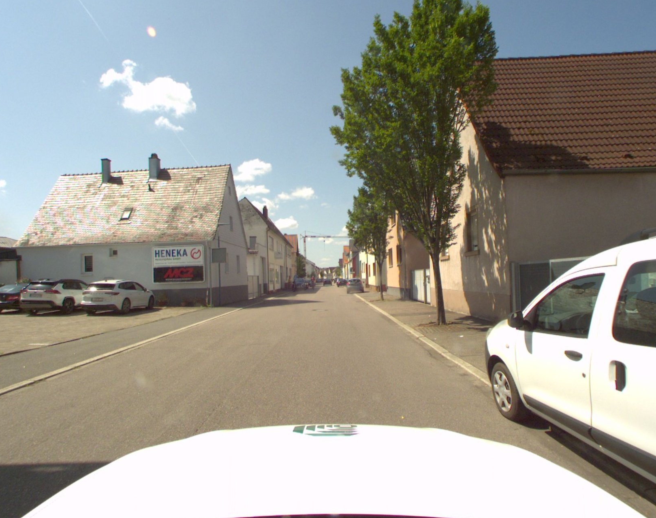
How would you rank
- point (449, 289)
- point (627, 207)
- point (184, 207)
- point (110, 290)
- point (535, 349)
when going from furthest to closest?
point (184, 207) → point (110, 290) → point (449, 289) → point (627, 207) → point (535, 349)

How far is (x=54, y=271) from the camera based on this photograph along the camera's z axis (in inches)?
916

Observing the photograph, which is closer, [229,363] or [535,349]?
[535,349]

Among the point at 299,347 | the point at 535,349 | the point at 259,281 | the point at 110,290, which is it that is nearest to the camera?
the point at 535,349

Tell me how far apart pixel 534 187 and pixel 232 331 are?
9472 mm

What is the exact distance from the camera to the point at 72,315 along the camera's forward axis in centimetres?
1790

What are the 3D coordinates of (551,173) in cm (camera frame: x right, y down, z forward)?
(606, -227, 1094)

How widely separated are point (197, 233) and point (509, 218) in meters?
17.7

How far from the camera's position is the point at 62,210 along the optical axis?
25.3 m

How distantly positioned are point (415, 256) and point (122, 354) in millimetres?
18022

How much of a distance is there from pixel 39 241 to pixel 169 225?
8012 millimetres

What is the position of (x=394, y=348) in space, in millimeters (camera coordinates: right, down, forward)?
(1405, 1873, 8269)

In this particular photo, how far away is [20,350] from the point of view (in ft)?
28.6

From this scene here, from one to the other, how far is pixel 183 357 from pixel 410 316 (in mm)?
8856

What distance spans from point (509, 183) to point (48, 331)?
14.8 meters

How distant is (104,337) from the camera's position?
10986 millimetres

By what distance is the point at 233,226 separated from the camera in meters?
27.6

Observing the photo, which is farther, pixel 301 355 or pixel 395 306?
pixel 395 306

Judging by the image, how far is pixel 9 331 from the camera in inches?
487

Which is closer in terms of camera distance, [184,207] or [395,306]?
[395,306]

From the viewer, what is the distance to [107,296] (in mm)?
17444

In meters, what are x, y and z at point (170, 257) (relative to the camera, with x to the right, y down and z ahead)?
(-9.15, -0.06, 22.66)

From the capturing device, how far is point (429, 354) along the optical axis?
25.0 ft
